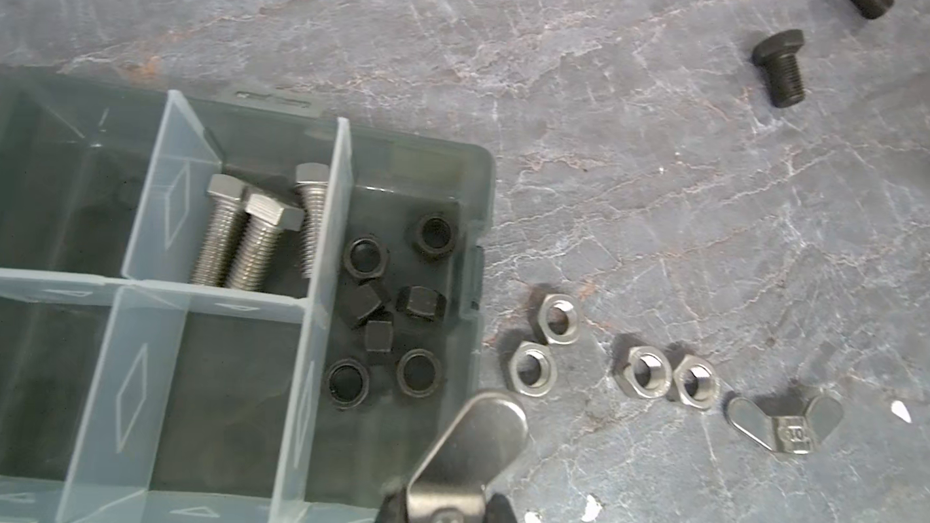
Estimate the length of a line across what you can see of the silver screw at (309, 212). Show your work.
Real span ≈ 4.9 cm
Edges: (307, 277), (312, 163)
Span in pixels = √((312 − 307)² + (277 − 163)²) = 114 px
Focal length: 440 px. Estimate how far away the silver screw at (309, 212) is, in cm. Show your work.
Distance from the camera = focal length × real span ÷ span in pixels = 440 × 4.9 ÷ 114 = 18.9 cm
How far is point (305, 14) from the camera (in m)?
0.252
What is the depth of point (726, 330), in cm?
24.2
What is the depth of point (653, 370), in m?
0.226
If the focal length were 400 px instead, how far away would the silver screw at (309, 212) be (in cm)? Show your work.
Distance from the camera = focal length × real span ÷ span in pixels = 400 × 4.9 ÷ 114 = 17.2 cm
